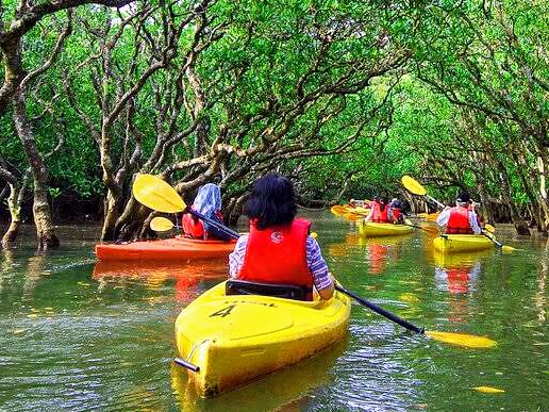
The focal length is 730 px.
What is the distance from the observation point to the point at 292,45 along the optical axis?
43.3 feet

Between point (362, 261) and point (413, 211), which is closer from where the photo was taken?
point (362, 261)

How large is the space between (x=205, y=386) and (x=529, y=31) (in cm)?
1213

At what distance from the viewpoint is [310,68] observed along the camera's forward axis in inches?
541

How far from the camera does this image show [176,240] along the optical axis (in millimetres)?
11955

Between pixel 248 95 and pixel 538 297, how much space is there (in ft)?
25.2

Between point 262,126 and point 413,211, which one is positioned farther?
point 413,211

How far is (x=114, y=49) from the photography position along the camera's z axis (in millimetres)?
17158

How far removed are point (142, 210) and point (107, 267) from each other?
14.4 feet

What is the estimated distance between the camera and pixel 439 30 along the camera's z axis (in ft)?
41.3

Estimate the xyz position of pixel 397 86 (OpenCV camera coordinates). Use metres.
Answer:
(3.86, -3.74, 22.83)

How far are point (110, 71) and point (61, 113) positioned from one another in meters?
5.17

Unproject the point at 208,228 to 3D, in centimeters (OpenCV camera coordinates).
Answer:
(-110, 37, 1197)

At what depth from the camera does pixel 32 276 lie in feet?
32.1

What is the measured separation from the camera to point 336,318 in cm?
549

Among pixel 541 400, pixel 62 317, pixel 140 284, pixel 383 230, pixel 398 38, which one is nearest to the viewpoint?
pixel 541 400

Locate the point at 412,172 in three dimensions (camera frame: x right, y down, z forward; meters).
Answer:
(7.15, -1.71, 37.75)

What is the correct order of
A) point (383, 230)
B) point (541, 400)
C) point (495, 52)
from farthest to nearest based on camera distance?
point (383, 230) → point (495, 52) → point (541, 400)

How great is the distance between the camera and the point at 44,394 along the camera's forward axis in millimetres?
4226

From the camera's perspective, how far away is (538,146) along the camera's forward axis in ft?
51.4

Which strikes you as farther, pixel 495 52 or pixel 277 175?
pixel 495 52

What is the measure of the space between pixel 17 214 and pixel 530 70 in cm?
1037

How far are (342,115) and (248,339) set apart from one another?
17.2m
